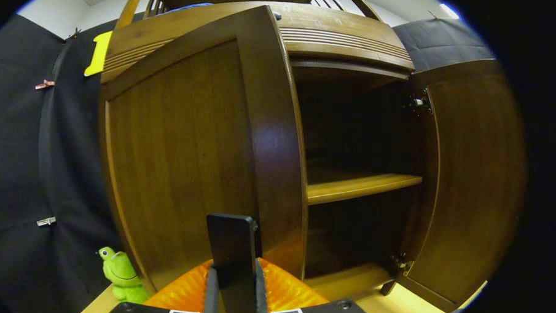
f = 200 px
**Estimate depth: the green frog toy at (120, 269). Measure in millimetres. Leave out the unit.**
288

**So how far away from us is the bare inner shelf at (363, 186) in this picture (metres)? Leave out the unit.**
0.297

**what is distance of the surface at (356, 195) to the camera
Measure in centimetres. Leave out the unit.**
27.8

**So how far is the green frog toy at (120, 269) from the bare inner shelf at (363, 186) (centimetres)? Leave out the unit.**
57.5

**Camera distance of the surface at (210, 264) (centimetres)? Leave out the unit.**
11.8

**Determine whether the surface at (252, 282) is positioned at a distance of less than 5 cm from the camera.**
No.

